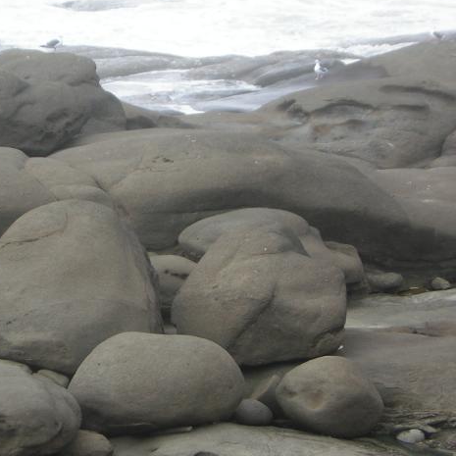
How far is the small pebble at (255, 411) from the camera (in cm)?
1065.0
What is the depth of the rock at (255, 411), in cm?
1065.0
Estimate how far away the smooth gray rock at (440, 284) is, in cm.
1450.0
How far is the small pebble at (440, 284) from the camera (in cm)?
1450.0
